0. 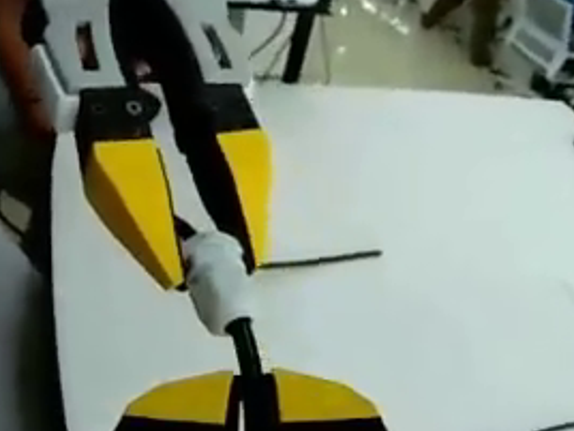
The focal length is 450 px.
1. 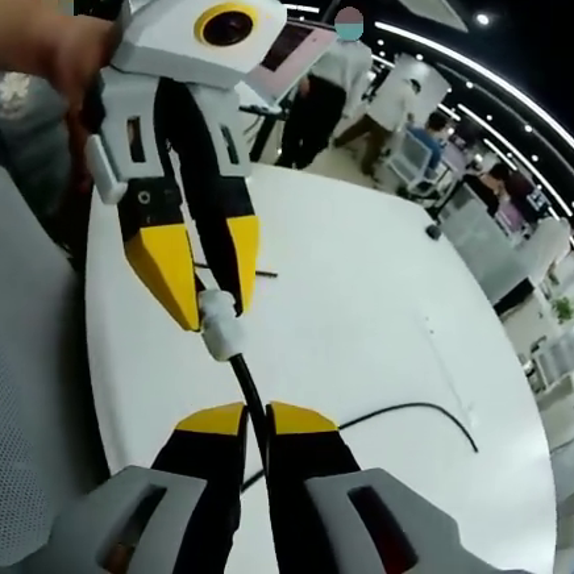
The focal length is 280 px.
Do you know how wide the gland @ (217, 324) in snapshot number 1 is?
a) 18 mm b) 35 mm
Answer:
a) 18 mm
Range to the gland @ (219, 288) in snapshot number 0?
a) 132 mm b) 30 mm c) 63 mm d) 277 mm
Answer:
a) 132 mm
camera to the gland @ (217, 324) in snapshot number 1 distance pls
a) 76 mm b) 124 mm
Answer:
b) 124 mm
